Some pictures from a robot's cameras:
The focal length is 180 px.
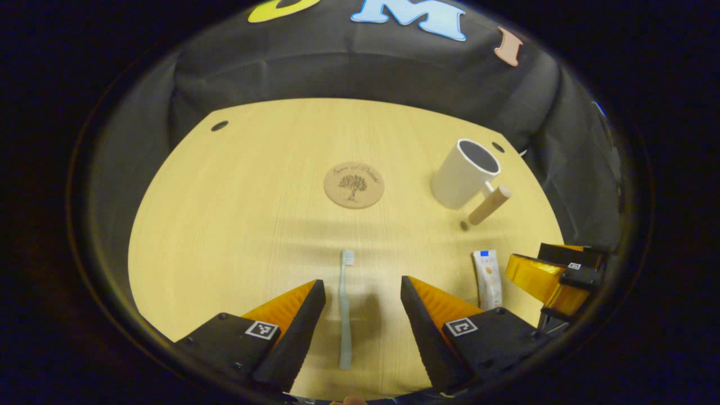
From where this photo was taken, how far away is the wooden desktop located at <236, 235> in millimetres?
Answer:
Roughly 211mm
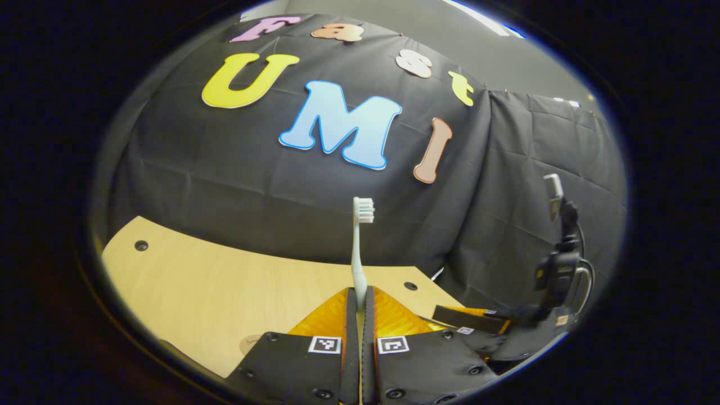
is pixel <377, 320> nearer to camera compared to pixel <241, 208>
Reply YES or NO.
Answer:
YES
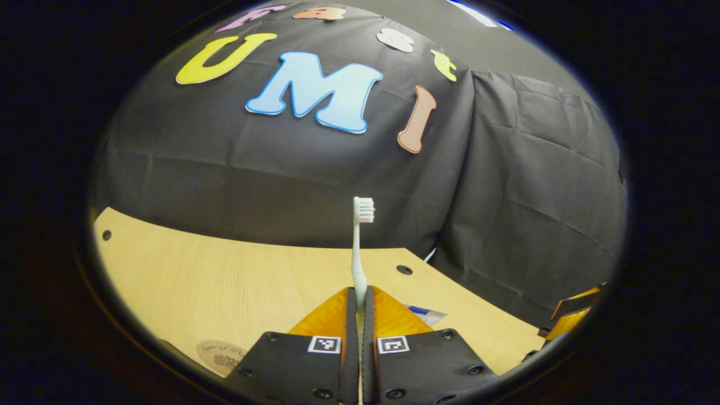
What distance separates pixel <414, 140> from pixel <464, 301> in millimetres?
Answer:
Roughly 693mm
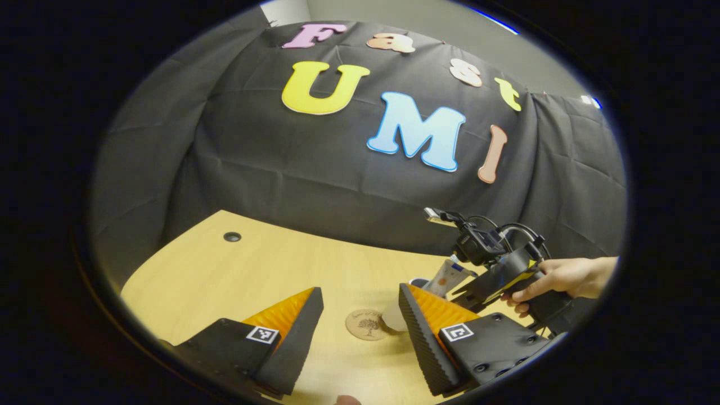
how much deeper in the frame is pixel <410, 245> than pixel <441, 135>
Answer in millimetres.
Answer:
Roughly 152mm
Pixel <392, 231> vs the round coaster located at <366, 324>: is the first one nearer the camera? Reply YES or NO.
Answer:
NO
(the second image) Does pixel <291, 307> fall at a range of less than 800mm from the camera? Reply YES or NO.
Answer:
YES
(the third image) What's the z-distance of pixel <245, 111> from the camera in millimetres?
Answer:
Roughly 371mm
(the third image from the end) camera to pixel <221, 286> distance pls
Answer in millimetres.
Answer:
Roughly 311mm
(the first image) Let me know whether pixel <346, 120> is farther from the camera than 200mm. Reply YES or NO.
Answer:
YES
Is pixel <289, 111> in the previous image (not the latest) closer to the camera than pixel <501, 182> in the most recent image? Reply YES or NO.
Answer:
YES
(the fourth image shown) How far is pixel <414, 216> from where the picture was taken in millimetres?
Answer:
Roughly 776mm
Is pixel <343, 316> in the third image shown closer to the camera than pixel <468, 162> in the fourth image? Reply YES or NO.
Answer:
YES
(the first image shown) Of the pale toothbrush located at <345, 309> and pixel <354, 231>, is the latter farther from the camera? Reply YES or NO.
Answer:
YES
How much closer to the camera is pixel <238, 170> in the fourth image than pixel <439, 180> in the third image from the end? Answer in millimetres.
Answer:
127mm
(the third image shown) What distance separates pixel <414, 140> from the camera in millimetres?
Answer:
Roughly 661mm
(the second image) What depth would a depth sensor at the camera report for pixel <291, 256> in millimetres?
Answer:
Roughly 658mm
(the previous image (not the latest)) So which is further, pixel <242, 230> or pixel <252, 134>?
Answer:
Pixel <242, 230>
